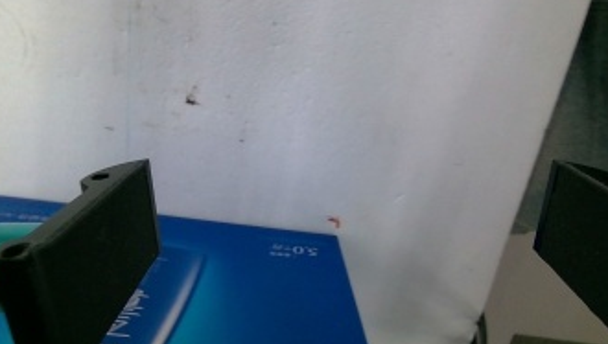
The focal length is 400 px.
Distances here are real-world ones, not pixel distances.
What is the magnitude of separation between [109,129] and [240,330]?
16.0 cm

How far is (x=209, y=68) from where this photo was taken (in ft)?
0.851

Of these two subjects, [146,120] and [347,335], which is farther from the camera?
[146,120]

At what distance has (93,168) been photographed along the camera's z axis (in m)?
0.275

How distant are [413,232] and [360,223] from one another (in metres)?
0.044

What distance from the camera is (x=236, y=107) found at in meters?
0.269

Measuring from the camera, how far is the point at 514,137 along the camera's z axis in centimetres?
29.2

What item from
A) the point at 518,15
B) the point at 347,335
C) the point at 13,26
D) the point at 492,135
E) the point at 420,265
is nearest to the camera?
the point at 347,335

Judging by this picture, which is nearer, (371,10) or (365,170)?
(371,10)

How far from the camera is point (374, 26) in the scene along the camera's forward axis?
25.8cm

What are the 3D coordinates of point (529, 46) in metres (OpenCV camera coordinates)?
(0.156, -0.087, 0.270)

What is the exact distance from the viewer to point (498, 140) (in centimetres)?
29.2

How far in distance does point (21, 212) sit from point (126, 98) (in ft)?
0.328

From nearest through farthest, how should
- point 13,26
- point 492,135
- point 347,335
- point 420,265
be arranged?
point 347,335 < point 13,26 < point 492,135 < point 420,265

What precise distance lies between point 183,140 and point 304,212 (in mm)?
101

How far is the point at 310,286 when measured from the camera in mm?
241

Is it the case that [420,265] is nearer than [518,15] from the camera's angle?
No

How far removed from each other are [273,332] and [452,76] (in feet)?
0.660

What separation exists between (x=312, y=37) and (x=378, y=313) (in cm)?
22.7

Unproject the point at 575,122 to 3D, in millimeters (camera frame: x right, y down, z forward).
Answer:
(253, -46, 364)

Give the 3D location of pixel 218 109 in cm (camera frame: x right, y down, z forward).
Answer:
(-5.7, -4.2, 26.8)

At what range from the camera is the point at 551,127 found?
368 mm

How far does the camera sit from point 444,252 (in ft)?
1.053
